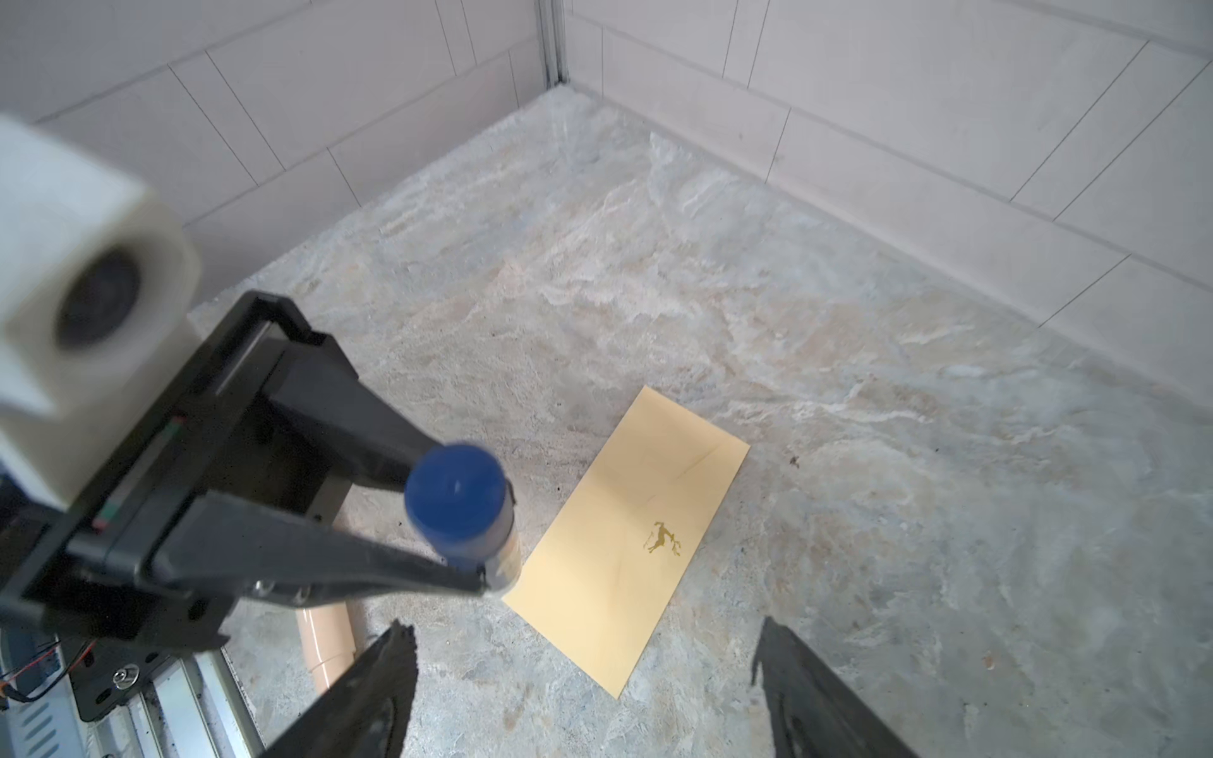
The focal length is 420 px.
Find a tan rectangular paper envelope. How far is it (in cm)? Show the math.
Pixel: (613, 554)
Endpoints: (560, 649), (694, 414)
Apparent span = sqrt((694 - 560)^2 + (649 - 414)^2) = 271 px
Physical span ≈ 21.7 cm
Distance = focal length * physical span / apparent span = 420 * 21.7 / 271 = 33.6 cm
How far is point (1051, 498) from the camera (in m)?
0.35
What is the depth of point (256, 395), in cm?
12.8
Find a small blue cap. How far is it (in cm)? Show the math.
Pixel: (457, 485)
Endpoints: (427, 454), (485, 532)
Apparent span = sqrt((485 - 427)^2 + (532 - 454)^2) = 97 px
Physical span ≈ 2.4 cm
Distance = focal length * physical span / apparent span = 420 * 2.4 / 97 = 10.4 cm
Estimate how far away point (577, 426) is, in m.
0.40
